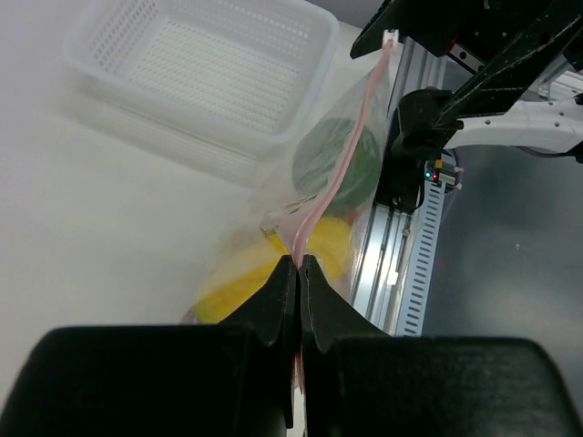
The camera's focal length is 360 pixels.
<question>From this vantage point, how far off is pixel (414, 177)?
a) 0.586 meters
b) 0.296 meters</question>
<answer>a</answer>
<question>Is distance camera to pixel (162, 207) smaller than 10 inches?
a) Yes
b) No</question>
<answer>b</answer>
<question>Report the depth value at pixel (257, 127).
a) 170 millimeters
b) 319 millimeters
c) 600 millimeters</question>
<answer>c</answer>
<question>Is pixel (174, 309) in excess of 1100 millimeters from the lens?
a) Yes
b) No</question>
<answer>b</answer>
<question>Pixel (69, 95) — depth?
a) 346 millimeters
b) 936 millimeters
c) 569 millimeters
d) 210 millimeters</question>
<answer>c</answer>
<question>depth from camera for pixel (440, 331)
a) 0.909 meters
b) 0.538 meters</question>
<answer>b</answer>
